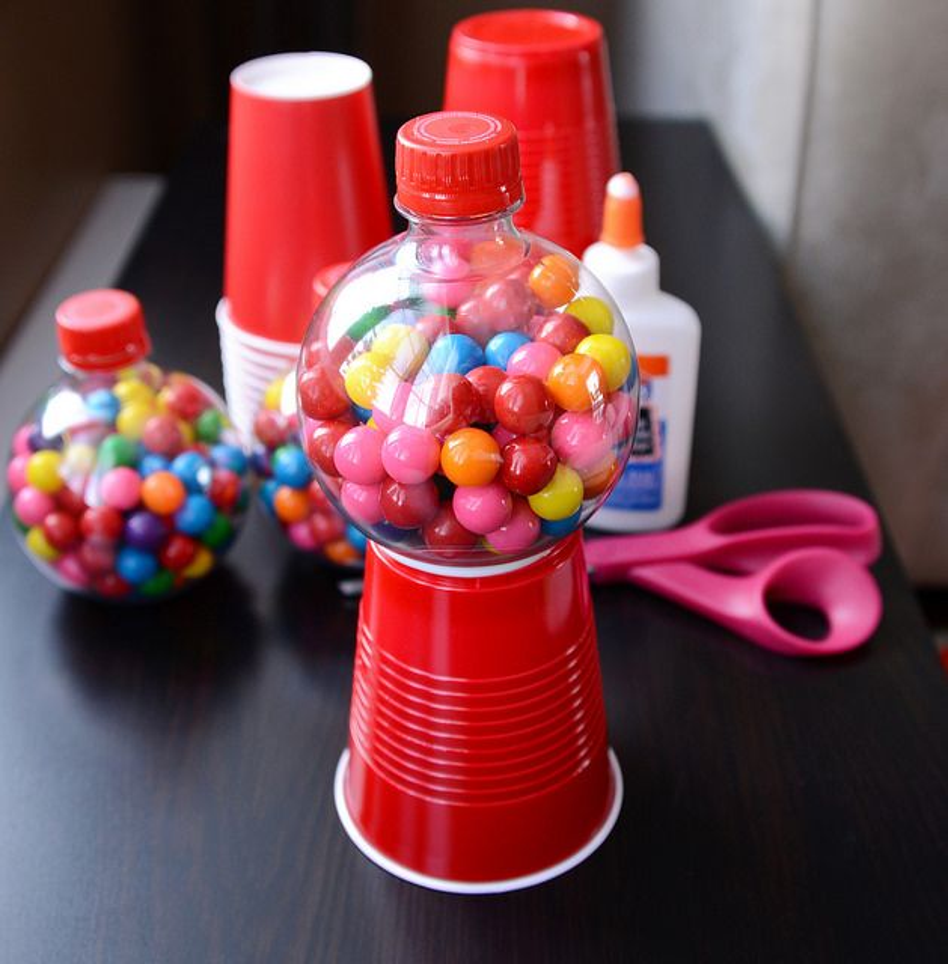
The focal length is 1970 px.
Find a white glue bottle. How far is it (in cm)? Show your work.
Pixel: (656, 368)
Edges: (626, 172), (662, 527)
Apparent size = √((662 - 626)² + (527 - 172)²) = 357 px
Physical size ≈ 14.0 cm
Distance from the camera = focal length × physical size / apparent size = 1970 × 14.0 / 357 = 77.3 cm
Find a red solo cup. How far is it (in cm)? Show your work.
Pixel: (478, 725)
Edges: (475, 890), (478, 574)
Apparent size = √((478 - 475)² + (890 - 574)²) = 316 px
Physical size ≈ 10.1 cm
Distance from the camera = focal length × physical size / apparent size = 1970 × 10.1 / 316 = 63.0 cm
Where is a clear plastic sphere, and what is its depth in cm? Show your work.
Pixel: (469, 392)
Edges: (457, 564), (481, 220)
Apparent size = √((481 - 457)² + (564 - 220)²) = 345 px
Physical size ≈ 10.3 cm
Distance from the camera = focal length × physical size / apparent size = 1970 × 10.3 / 345 = 58.8 cm
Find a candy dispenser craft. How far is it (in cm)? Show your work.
Pixel: (474, 523)
Edges: (455, 113), (486, 890)
Apparent size = √((486 - 455)² + (890 - 113)²) = 778 px
Physical size ≈ 24.0 cm
Distance from the camera = focal length × physical size / apparent size = 1970 × 24.0 / 778 = 60.8 cm
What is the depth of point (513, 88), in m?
0.816
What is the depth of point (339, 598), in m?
0.771
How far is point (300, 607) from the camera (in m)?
0.767
